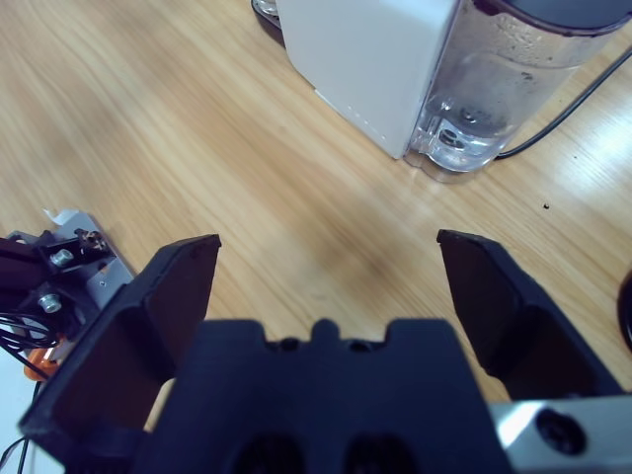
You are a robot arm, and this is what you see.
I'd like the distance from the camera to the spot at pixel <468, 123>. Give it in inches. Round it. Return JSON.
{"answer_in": 8}
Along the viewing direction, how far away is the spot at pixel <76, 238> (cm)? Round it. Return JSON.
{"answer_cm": 27}
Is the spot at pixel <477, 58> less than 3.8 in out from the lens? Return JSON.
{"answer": false}
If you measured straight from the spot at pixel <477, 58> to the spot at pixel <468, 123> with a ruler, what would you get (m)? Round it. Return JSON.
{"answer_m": 0.05}
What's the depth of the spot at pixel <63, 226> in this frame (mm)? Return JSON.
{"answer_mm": 301}
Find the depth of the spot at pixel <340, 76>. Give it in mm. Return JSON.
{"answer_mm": 270}
